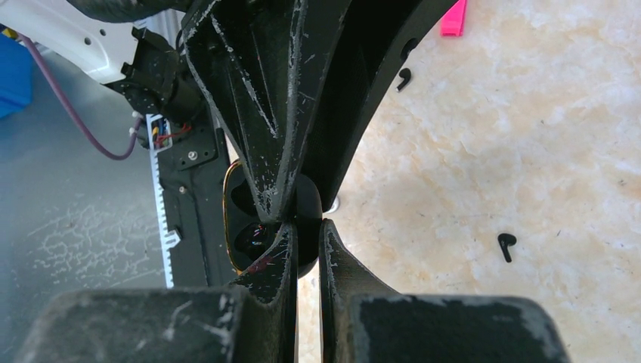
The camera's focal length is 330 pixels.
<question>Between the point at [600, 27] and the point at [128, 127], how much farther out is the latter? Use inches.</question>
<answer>6.5 inches</answer>
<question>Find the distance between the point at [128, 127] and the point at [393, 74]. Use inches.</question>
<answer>21.7 inches</answer>
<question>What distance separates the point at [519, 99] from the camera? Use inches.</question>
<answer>15.4 inches</answer>
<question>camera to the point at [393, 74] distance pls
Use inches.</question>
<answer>5.1 inches</answer>
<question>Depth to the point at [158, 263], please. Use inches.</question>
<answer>18.6 inches</answer>
